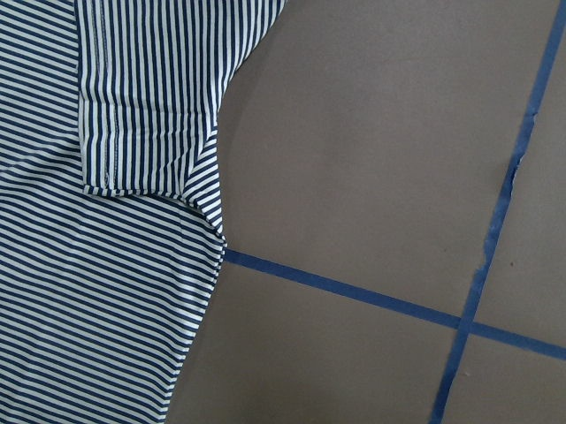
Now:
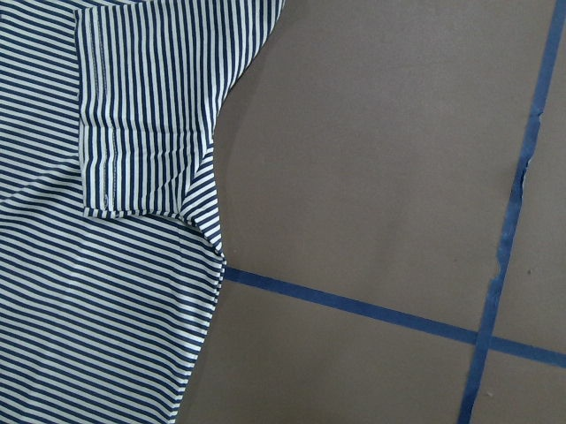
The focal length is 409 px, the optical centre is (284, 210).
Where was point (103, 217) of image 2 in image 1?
[104, 195]
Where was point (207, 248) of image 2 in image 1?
[208, 230]
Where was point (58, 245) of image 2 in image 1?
[56, 221]
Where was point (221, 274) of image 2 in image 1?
[221, 256]
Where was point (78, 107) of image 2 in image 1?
[77, 80]
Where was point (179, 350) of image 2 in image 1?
[177, 327]
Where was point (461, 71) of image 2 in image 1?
[463, 66]
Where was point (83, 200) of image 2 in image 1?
[83, 177]
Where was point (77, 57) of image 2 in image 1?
[76, 27]
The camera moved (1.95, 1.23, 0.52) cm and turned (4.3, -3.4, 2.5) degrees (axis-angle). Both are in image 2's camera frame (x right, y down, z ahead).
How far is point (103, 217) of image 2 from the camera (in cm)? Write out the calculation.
Match in image 1: (104, 195)
Lens distortion: small
Corrected for the turn = (104, 195) rotated by (-4.3, 3.4, -2.5) degrees = (132, 233)
Parallax in x = 132 - 103 = 29 px
Pixels from centre = 132 - 284 = -152 px
Depth = (focal length * move right - pixels from centre * move ahead) / parallax = (409 * 1.95 - (-152) * 0.52) / 29 = (797.55 - (-79.04)) / 29 = 876.59 / 29 = 30.2 cm
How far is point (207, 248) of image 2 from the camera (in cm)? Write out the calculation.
Match in image 1: (208, 230)
Lens distortion: small
Corrected for the turn = (208, 230) rotated by (-4.3, 3.4, -2.5) degrees = (234, 263)
Parallax in x = 234 - 207 = 27 px
Pixels from centre = 234 - 284 = -50 px
Depth = (focal length * move right - pixels from centre * move ahead) / parallax = (409 * 1.95 - (-50) * 0.52) / 27 = (797.55 - (-26)) / 27 = 823.55 / 27 = 30.5 cm
